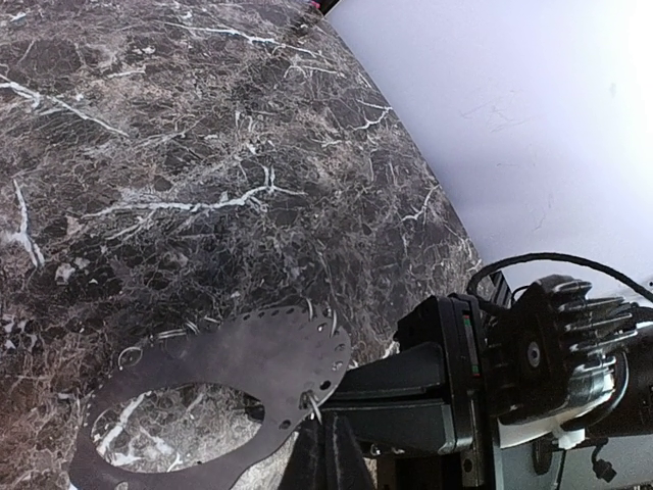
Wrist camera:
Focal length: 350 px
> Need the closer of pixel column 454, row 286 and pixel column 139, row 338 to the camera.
Pixel column 139, row 338
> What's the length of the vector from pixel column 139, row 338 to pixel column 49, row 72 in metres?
0.251 meters
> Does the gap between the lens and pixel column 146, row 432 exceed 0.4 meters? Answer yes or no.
No
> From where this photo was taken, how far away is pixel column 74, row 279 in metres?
0.199 meters
